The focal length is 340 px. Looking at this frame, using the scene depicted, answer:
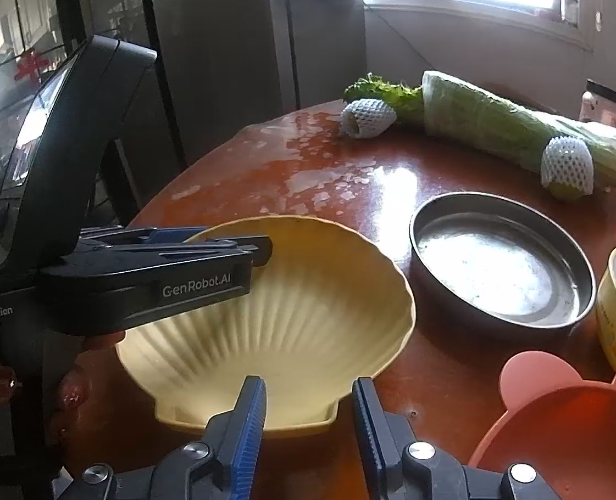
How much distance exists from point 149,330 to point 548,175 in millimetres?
370

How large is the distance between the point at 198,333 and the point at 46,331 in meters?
0.100

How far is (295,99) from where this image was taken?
91.2 cm

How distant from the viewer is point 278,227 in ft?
0.698

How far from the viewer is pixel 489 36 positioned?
38.32 inches

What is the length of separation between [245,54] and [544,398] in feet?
3.179

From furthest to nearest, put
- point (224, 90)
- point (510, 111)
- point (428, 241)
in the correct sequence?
point (224, 90)
point (510, 111)
point (428, 241)

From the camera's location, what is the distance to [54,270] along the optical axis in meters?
0.081

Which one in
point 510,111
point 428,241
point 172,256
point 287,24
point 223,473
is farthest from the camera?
point 287,24

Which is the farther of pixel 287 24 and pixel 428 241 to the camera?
pixel 287 24

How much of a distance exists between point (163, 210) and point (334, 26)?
39.66 inches

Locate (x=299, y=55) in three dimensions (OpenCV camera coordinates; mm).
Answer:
(-26, -561, 859)

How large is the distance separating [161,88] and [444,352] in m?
1.227

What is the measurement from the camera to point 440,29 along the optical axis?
1.052 meters

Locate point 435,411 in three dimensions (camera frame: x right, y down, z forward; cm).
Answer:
(6.0, 7.3, 13.7)

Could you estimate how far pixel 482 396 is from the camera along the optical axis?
13.9 cm

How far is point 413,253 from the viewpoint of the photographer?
0.654 ft

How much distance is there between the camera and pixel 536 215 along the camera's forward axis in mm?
227

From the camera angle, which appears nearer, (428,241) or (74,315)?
(74,315)

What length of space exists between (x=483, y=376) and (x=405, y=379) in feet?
0.141

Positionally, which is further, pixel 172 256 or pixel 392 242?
pixel 392 242

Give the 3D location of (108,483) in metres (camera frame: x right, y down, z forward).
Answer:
(-0.048, 0.053, 0.055)

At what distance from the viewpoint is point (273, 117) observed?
0.900 m
